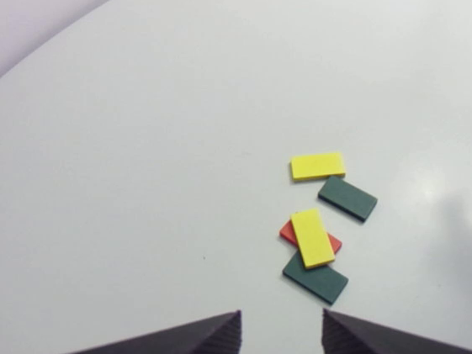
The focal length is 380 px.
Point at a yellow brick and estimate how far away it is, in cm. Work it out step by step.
Position in the image: (312, 237)
Opposite edges: (304, 211), (321, 265)
Span in pixels = √((321 − 304)² + (265 − 211)²) = 57 px
Actual span ≈ 4.1 cm
Depth = focal length × actual span ÷ span in pixels = 380 × 4.1 ÷ 57 = 27.3 cm
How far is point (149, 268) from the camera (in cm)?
27.6
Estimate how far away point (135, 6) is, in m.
0.475
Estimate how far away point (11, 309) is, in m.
0.266
